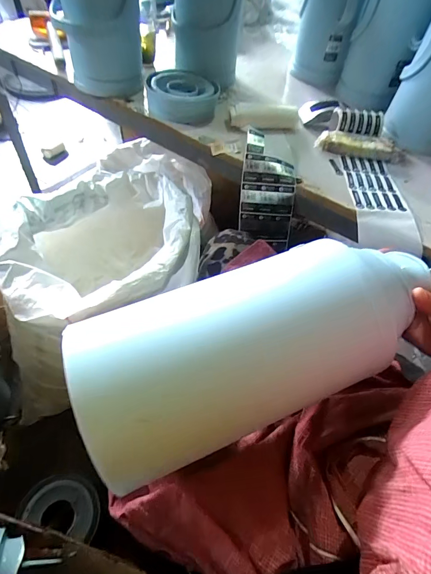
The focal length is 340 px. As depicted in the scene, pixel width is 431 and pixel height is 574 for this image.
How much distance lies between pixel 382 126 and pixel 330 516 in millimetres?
726

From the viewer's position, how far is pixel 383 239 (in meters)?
0.57

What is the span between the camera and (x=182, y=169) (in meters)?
1.21

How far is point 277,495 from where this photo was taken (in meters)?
0.36

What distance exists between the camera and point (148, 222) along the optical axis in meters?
0.73

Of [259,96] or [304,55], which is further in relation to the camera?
[259,96]

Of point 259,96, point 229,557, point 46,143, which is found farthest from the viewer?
point 46,143

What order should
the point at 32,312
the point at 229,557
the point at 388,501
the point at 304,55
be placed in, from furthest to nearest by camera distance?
the point at 304,55 > the point at 32,312 > the point at 229,557 > the point at 388,501

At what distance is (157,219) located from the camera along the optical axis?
2.417 ft

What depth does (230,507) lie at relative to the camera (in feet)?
1.18

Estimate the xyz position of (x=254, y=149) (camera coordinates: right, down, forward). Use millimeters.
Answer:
(73, -258, 631)

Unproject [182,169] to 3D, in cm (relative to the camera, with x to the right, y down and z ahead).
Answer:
(-12.0, -42.8, 122.5)

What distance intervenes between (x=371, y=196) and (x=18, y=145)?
3.720ft

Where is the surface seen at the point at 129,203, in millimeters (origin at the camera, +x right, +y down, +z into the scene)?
(-180, -176, 705)

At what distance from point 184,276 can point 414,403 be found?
0.43 meters

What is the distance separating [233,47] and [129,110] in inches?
18.35

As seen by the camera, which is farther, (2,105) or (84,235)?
(2,105)

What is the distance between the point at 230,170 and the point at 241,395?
495 millimetres

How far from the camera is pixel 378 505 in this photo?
26.3cm

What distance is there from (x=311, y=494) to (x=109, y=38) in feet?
2.93

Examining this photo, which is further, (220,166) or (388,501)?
(220,166)

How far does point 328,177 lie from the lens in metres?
0.64

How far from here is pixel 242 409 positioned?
0.964ft
